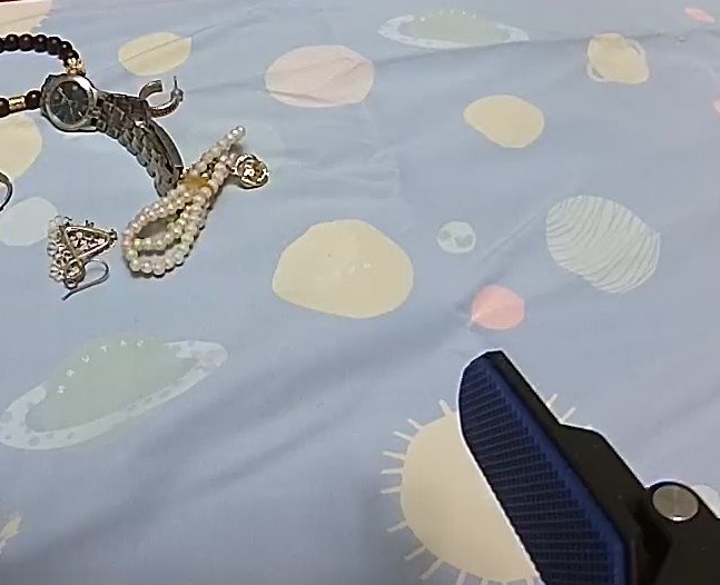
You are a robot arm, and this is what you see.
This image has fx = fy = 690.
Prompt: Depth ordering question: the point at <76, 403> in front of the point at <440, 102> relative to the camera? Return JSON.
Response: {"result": true}

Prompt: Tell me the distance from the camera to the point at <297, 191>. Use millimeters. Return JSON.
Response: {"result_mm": 252}

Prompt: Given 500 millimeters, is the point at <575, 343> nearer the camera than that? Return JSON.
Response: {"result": true}

